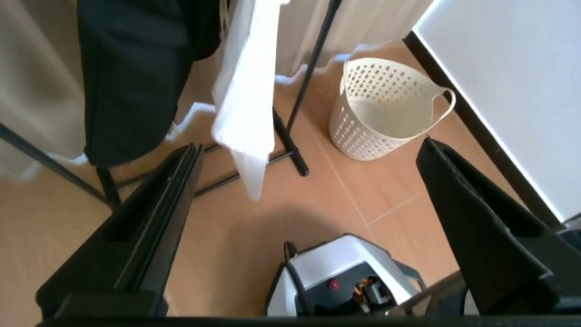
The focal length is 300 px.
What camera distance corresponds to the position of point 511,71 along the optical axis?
1290 millimetres

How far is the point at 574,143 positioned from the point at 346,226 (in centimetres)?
97.2

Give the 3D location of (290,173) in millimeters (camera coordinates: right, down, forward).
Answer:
(10, 45, 1326)

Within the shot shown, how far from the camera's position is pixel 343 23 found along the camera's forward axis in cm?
119.3

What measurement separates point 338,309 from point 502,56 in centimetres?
129.3

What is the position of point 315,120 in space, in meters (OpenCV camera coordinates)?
(0.138, -0.213, 1.468)

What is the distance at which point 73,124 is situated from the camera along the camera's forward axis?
985 mm

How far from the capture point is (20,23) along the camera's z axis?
61.4 cm

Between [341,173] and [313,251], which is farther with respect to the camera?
[341,173]

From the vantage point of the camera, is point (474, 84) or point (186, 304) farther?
point (474, 84)

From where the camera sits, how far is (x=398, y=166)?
1433mm

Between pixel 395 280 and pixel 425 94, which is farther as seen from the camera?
pixel 425 94

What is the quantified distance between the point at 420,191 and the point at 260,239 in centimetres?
79.4

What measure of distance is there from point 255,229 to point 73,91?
773 millimetres

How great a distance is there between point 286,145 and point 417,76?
2.082ft

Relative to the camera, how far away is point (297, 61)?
1375mm

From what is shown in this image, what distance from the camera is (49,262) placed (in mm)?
1040

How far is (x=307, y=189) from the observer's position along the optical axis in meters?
1.305

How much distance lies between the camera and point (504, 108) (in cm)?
137.7

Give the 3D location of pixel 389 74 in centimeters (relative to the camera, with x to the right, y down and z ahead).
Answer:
(44.9, -39.1, 128.7)

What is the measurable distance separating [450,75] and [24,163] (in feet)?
6.541
